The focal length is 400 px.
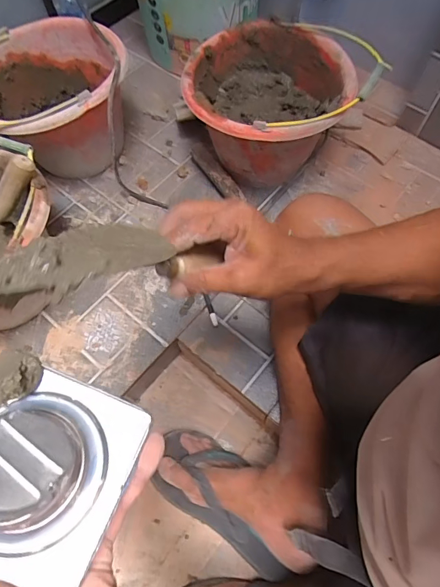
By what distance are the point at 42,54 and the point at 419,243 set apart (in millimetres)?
804

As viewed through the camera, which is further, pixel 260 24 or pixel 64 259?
pixel 260 24

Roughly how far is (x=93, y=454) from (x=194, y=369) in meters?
0.514

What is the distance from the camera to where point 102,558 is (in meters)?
0.224

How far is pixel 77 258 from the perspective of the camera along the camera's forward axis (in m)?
0.255

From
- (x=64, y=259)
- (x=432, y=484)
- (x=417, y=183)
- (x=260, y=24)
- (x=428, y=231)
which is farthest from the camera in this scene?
(x=417, y=183)

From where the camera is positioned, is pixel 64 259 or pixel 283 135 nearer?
pixel 64 259

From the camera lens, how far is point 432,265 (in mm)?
385

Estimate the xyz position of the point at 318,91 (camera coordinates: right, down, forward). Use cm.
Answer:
(19.8, -40.7, 79.2)

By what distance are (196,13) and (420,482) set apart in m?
0.945

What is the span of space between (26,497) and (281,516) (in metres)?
0.442

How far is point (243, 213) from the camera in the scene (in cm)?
34.5

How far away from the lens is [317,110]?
2.465 feet

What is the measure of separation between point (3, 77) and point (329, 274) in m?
0.761

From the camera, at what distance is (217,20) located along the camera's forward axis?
873 mm

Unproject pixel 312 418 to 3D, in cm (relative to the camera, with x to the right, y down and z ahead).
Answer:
(12.4, 16.7, 54.4)

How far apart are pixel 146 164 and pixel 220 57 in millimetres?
252

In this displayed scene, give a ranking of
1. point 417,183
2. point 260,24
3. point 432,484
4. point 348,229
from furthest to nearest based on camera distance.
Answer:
point 417,183, point 260,24, point 348,229, point 432,484

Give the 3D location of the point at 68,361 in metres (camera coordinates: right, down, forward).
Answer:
(-0.253, 0.113, 0.676)

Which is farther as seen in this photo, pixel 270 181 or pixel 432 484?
pixel 270 181

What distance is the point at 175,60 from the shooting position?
0.928 m

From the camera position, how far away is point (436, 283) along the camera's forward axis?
394mm

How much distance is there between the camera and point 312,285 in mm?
368
